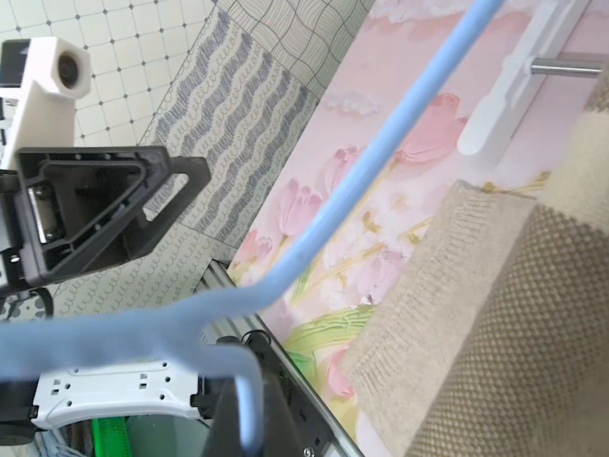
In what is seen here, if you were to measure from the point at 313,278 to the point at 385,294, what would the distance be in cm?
12.8

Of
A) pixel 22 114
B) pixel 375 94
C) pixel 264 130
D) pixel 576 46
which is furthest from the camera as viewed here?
pixel 264 130

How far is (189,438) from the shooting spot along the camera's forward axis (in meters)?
0.678

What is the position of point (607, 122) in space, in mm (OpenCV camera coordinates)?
(89, -31, 126)

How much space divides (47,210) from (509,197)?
1.488 feet

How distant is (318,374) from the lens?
55.6cm

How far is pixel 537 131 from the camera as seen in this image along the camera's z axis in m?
0.472

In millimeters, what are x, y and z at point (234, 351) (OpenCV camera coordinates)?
(-13, 20, 68)

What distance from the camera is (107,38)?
0.524 m

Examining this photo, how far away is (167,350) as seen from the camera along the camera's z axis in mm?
60

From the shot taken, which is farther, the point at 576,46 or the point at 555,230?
the point at 576,46

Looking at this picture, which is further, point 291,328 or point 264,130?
point 264,130

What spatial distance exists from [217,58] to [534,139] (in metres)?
0.486

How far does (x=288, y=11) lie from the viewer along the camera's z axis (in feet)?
2.261

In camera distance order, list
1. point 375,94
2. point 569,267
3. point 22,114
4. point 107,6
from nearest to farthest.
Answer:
point 569,267 < point 22,114 < point 107,6 < point 375,94

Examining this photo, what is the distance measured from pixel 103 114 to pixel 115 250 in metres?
0.436

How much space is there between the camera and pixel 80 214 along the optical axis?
193 millimetres

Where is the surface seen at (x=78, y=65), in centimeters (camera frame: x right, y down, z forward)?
(-14.9, -10.0, 22.1)

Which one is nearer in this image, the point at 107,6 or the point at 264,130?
the point at 107,6

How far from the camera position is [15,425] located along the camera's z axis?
0.415 meters

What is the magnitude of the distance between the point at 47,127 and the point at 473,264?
1.407ft

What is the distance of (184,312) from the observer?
6.2 centimetres

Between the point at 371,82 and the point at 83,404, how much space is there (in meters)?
0.617
